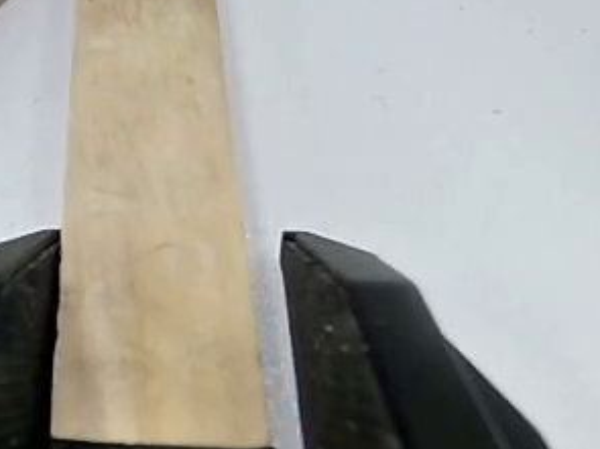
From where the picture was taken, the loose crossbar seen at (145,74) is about 0.105 m away.
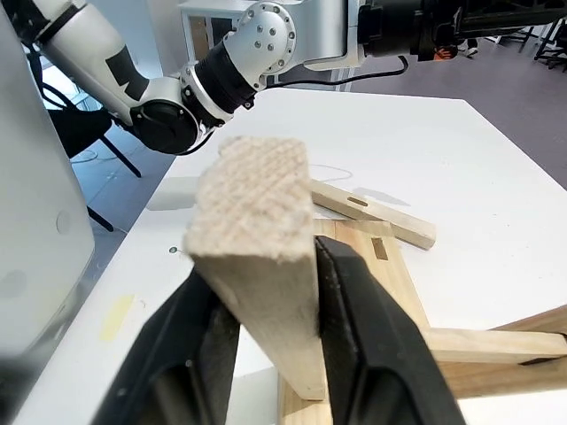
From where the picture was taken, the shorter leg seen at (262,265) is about 0.055 m away.
